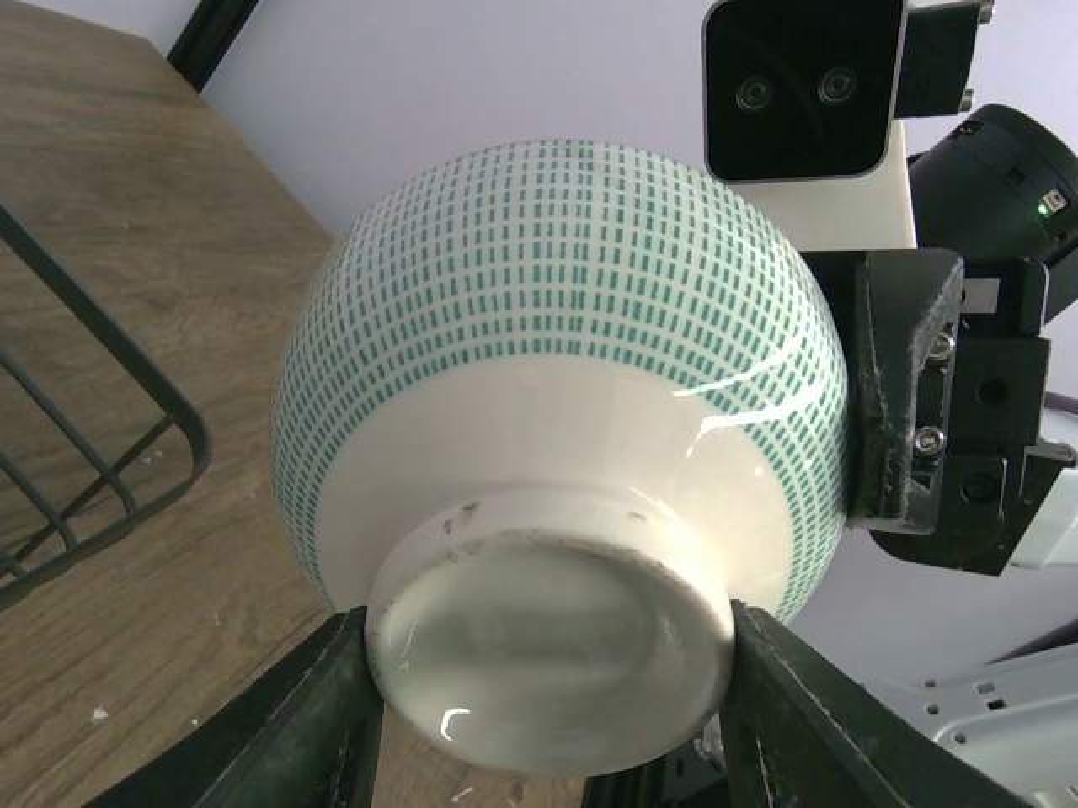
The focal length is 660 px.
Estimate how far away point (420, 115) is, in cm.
64.0
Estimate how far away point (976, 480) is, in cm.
16.3
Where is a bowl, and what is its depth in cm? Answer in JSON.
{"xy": [563, 419], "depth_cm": 8.1}
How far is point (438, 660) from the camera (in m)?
0.086
